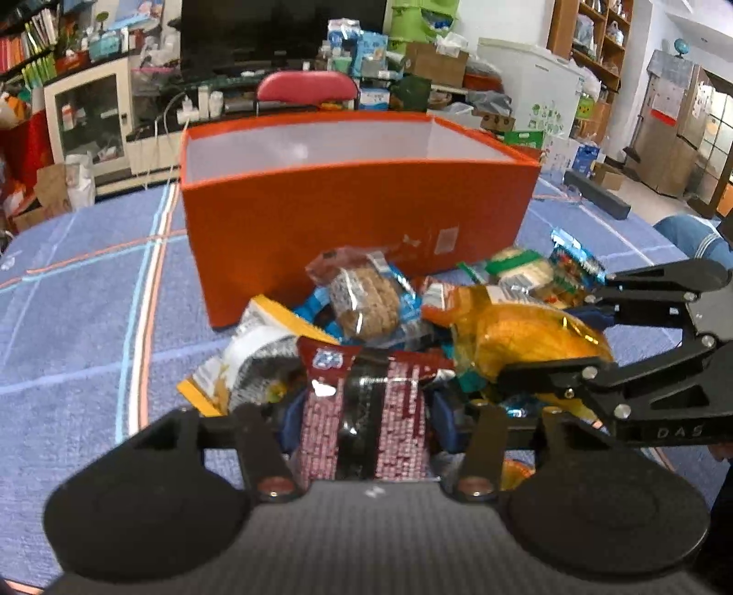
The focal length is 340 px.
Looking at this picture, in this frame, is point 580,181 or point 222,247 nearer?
point 222,247

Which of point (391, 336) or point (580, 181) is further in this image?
point (580, 181)

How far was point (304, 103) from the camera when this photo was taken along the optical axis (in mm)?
872

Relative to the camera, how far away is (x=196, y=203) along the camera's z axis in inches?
6.04

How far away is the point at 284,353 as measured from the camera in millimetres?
171

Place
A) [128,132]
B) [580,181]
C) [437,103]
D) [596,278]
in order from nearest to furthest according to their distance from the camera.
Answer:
1. [596,278]
2. [580,181]
3. [128,132]
4. [437,103]

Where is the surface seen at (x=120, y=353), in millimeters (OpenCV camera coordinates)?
(-178, 34, 184)

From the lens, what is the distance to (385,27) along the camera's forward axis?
1.50 meters

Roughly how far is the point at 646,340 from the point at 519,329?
211 mm

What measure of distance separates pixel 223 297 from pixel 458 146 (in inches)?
11.23

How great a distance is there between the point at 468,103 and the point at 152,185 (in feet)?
5.15

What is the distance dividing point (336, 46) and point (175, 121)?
0.78 metres

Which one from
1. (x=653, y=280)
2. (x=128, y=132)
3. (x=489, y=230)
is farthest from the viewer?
(x=128, y=132)

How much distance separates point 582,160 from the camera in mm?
1921

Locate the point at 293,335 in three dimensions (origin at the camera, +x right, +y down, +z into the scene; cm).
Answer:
(-4.7, 1.7, 18.3)

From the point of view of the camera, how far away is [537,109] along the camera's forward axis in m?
1.59

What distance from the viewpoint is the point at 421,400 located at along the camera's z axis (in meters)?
0.14

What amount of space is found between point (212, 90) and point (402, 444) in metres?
1.55

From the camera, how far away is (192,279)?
248mm

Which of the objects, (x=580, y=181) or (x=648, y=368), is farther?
(x=580, y=181)

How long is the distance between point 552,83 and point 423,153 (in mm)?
1829

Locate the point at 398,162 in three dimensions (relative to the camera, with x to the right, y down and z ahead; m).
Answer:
(0.012, -0.086, 0.194)

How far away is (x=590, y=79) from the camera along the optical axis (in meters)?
1.86
